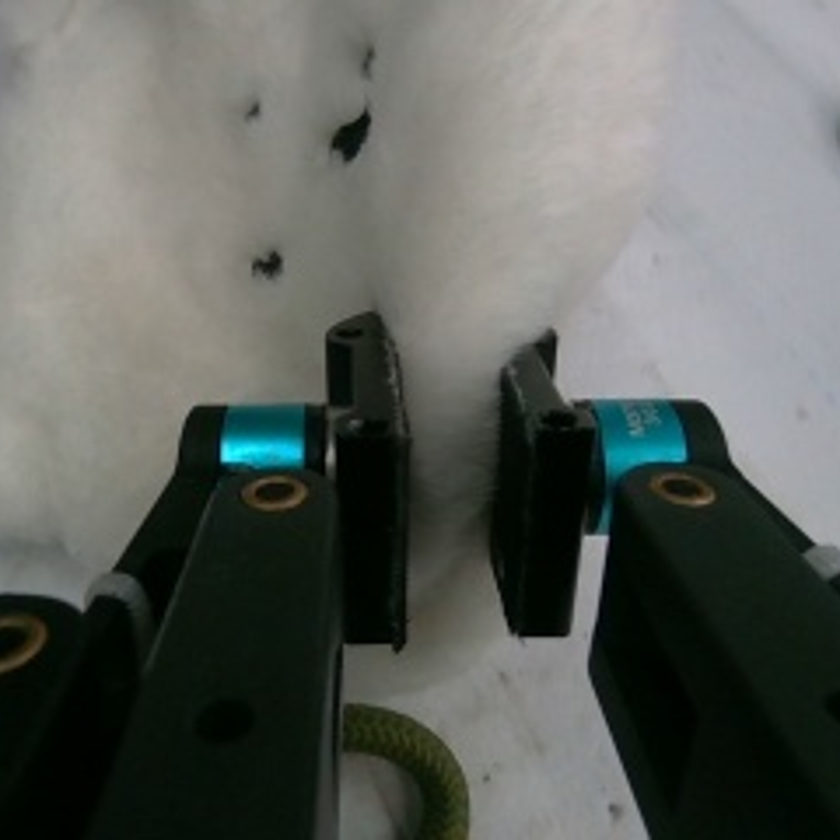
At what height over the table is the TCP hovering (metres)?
0.034 meters
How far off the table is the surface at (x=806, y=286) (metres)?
0.000 meters
